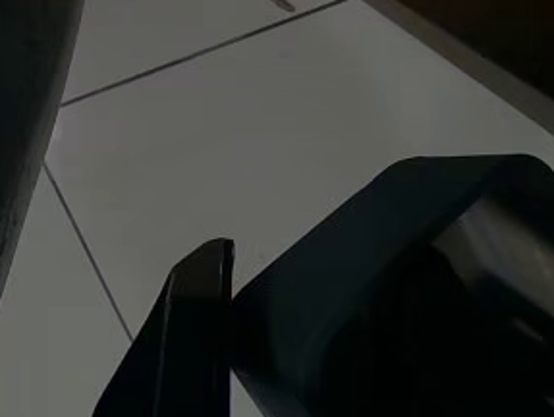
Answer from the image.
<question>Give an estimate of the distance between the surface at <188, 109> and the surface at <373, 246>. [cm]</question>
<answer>About 53.4 cm apart.</answer>
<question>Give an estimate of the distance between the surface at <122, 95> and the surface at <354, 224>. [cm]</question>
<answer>About 52.3 cm apart.</answer>
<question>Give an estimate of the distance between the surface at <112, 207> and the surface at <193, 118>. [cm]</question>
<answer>About 10.0 cm apart.</answer>
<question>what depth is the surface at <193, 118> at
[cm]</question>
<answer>Roughly 62.3 cm.</answer>
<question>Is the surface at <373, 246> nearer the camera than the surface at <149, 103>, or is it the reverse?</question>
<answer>The surface at <373, 246>.</answer>
